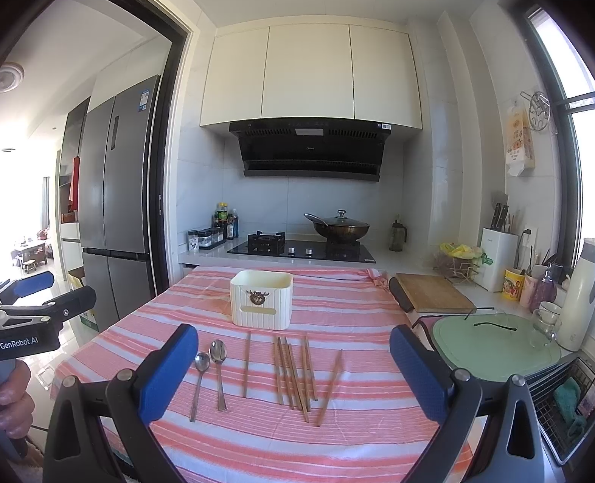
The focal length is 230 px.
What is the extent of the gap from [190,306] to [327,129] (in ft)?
3.542

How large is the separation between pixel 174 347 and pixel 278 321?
523mm

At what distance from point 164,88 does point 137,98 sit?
256mm

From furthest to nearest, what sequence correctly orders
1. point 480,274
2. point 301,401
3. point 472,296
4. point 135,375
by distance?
point 480,274 → point 472,296 → point 301,401 → point 135,375

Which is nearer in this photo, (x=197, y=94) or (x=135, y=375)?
(x=135, y=375)

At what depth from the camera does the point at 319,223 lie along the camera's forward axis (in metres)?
1.191

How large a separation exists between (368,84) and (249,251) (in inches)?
44.84

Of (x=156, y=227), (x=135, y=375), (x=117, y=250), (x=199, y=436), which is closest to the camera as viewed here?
(x=135, y=375)

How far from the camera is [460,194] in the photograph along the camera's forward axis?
0.950 metres

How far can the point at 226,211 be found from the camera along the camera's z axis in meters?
1.508

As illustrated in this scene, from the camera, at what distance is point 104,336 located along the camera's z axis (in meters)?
0.428

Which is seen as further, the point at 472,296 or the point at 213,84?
the point at 213,84

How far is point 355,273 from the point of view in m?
0.969

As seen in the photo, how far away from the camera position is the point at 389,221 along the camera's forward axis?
1497mm

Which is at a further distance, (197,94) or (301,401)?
(197,94)

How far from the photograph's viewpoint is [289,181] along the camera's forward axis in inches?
61.09

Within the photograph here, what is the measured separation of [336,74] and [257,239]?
1.049m

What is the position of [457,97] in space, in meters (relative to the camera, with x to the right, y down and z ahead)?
(0.859, -0.794, 0.846)

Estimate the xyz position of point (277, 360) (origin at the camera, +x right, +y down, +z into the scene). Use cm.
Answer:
(-4.3, 26.0, 46.1)

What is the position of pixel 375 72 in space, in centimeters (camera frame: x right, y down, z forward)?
(44.0, -95.5, 99.7)

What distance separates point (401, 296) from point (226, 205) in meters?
1.257

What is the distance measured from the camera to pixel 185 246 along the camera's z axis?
1164 mm

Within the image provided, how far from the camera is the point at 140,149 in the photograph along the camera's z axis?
97.5 cm
